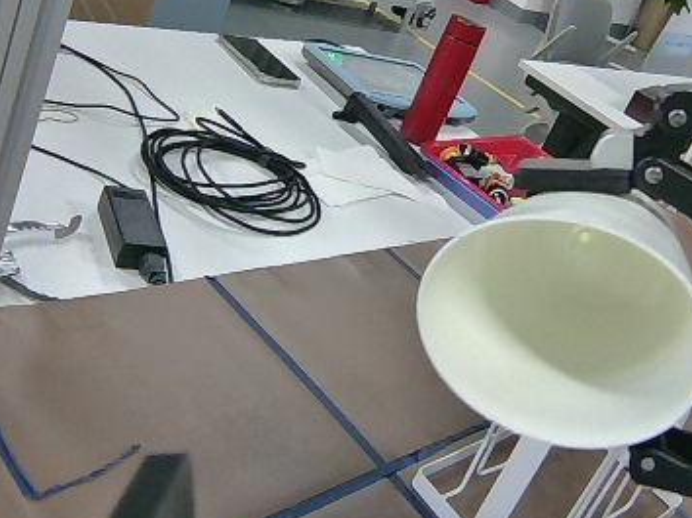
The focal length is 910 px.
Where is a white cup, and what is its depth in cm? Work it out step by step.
Position in the image: (563, 317)
Edges: (452, 386), (688, 268)
Apparent size = √((688 − 452)² + (386 − 268)²) = 264 px
Actual size ≈ 9.2 cm
Depth = focal length × actual size ÷ apparent size = 910 × 9.2 ÷ 264 = 31.7 cm
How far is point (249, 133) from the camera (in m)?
1.228
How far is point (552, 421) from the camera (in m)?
0.313
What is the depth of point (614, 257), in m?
0.313
